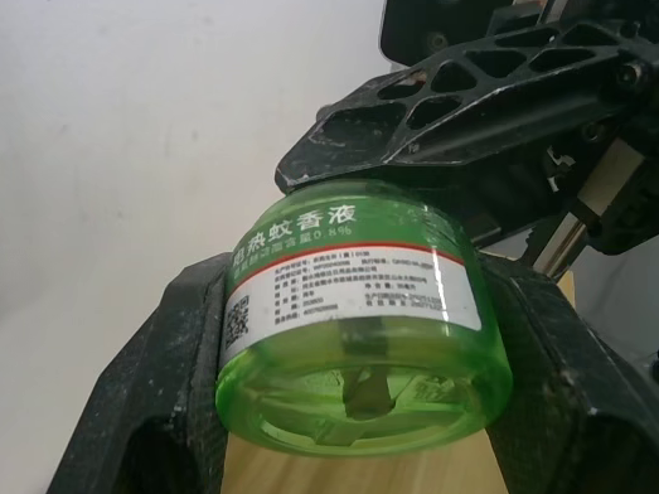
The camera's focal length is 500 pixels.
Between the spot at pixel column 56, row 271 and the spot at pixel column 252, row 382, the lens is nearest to the spot at pixel column 252, row 382.
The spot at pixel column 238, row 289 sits 7.2 cm from the camera.
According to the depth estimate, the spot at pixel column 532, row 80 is 9.1 cm from the camera.
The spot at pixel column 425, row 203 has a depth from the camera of 7.8 cm.
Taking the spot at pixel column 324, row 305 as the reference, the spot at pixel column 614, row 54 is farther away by 3.4 cm.
